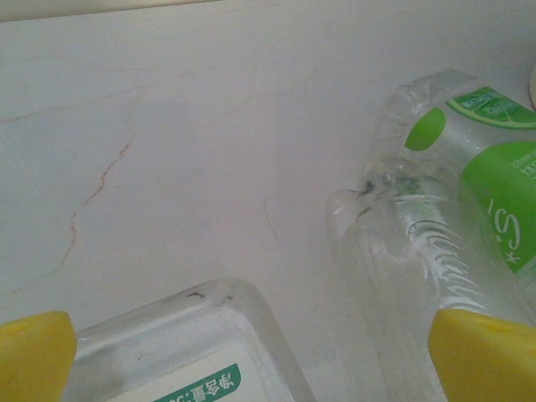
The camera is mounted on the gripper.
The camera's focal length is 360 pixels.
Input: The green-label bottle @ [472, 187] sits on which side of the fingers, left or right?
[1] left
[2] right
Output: 2
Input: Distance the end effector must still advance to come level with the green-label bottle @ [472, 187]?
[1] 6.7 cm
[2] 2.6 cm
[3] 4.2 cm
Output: 1
